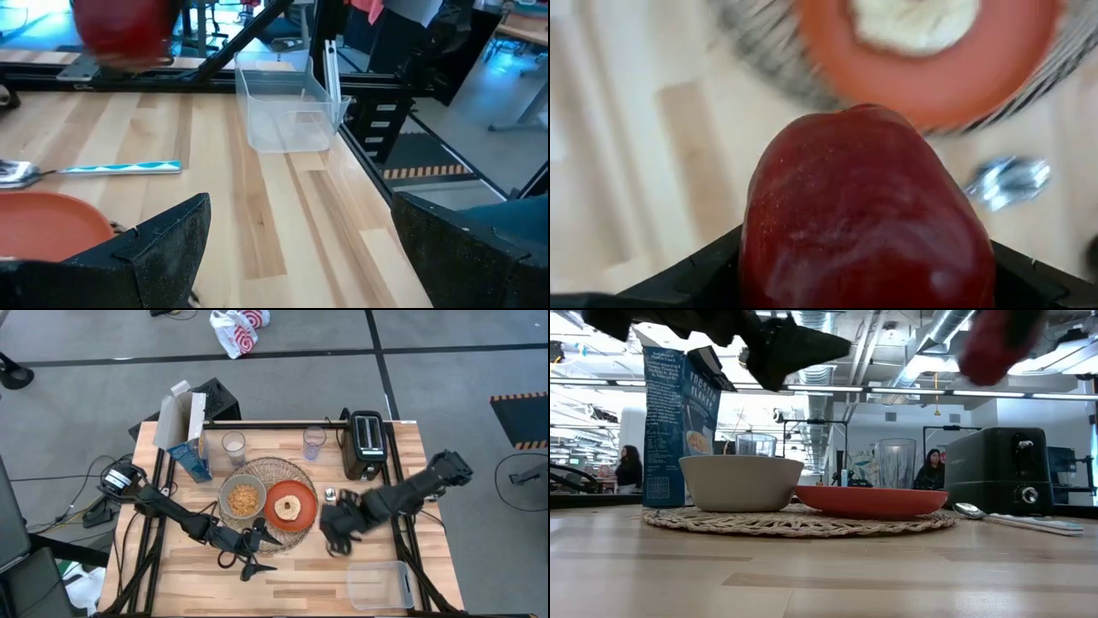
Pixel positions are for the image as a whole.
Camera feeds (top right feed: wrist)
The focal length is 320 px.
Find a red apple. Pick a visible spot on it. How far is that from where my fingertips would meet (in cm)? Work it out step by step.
Where the fingertips would meet: at (853, 232), depth: about 10.9 cm
Red apple: at (868, 226), depth: about 6.4 cm
Ahead = object depth - fingertip depth = 6.4 - 10.9 = -4.5 cm
Right of the fingertips: about -0.1 cm
Down from the fingertips: about -0.9 cm
Straight-line distance = sqrt(ahead^2 + right^2 + down^2) = sqrt((-4.5)^2 + (-0.1)^2 + (-0.9)^2) = 4.6 cm
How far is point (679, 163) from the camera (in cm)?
28.3
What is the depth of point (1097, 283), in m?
0.293
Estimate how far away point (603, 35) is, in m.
0.273
